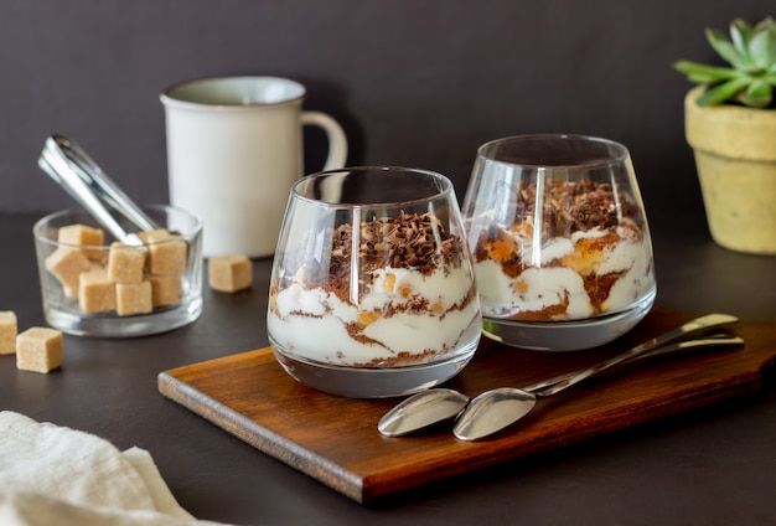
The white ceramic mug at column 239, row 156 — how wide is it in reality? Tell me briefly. Somewhere near 92 millimetres.
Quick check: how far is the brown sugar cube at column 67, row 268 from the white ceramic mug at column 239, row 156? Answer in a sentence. That's roughly 137 millimetres.
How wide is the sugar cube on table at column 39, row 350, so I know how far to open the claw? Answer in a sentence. It's about 20 millimetres across.
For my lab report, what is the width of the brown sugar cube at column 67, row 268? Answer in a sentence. I'd say 20 millimetres.
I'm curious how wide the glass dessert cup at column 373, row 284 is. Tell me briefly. Best guess: 89 millimetres.
